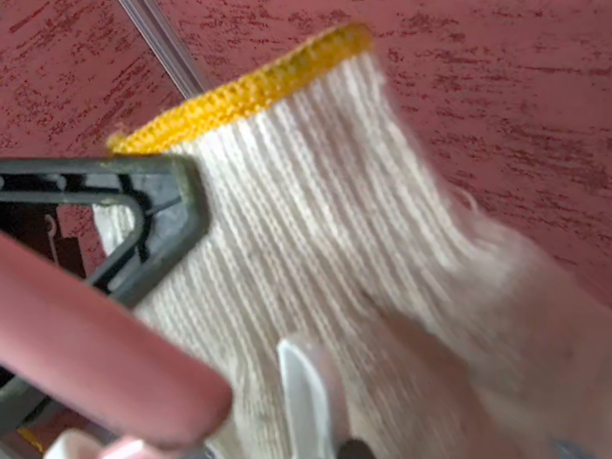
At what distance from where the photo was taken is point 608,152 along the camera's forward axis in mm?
426

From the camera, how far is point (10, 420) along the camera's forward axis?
0.125 meters

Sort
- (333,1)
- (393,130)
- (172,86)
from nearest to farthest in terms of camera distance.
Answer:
1. (393,130)
2. (333,1)
3. (172,86)

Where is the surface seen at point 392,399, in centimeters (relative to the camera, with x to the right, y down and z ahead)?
(1.6, 3.0, 12.4)

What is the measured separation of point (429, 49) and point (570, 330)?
376mm

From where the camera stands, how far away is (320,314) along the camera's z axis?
0.122 meters

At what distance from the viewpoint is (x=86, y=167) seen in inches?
4.86

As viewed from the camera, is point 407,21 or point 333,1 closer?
point 407,21

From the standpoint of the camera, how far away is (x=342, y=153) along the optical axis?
116 millimetres

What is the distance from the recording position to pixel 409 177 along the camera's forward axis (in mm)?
117

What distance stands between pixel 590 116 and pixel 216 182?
36.3cm

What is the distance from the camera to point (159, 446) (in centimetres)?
6.6

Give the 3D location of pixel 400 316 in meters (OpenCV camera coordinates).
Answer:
(0.018, 0.015, 0.123)

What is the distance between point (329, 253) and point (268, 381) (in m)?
0.028

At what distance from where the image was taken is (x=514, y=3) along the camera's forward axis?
1.238ft

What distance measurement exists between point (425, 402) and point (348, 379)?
0.050 feet

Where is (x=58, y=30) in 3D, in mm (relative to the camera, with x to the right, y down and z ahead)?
(-337, -251, 738)

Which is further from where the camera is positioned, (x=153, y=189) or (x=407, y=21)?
(x=407, y=21)

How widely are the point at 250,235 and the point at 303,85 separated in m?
0.030

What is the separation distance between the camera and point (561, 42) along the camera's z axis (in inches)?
14.84

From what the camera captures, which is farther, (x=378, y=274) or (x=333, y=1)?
(x=333, y=1)

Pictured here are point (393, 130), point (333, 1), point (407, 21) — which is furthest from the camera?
point (333, 1)

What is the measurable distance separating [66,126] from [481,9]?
590 mm
